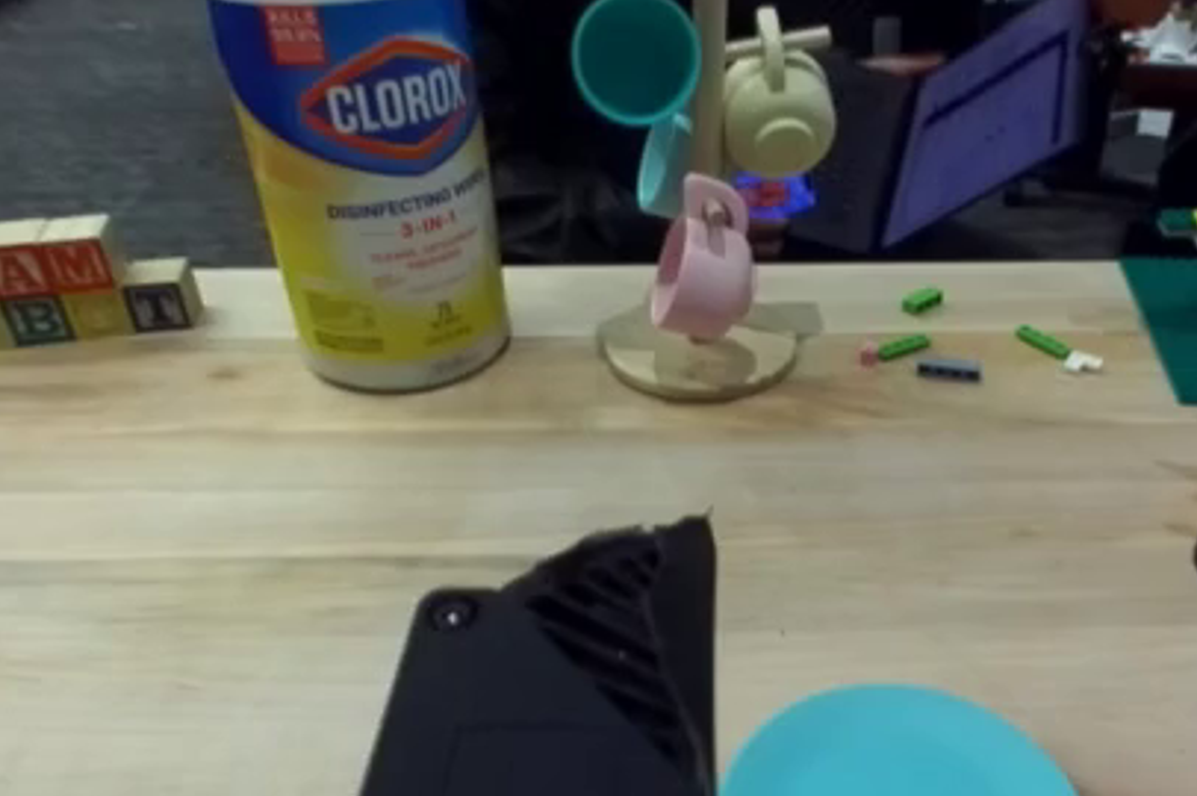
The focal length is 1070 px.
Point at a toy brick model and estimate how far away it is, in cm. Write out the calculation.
Position in the image: (28, 281)
Edge pixels: (27, 218), (40, 344)
Size in pixels = √((40 - 27)² + (344 - 218)²) = 127 px
Physical size ≈ 6.8 cm
Distance = focal length · physical size / size in pixels = 1070 · 6.8 / 127 = 57.3 cm
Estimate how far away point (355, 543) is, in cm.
45.3
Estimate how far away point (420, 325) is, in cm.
52.8
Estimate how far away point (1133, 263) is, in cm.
65.5
